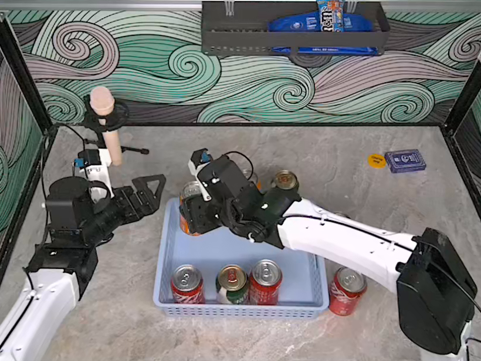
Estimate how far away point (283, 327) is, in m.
0.870
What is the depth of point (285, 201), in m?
0.636
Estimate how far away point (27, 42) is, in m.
1.074
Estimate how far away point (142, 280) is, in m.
0.935
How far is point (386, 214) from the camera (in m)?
1.052
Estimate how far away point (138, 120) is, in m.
1.257
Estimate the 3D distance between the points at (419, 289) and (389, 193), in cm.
65.3
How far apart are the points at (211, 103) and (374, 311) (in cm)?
68.1
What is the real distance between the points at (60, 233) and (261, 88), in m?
0.724
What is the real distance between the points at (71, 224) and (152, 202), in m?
0.148
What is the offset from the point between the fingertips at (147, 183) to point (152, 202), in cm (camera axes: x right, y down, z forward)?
2.6, 2.7, -9.3
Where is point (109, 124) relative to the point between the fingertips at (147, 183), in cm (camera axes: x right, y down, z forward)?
-10.1, -12.3, 9.8
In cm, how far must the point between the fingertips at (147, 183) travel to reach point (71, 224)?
22.1
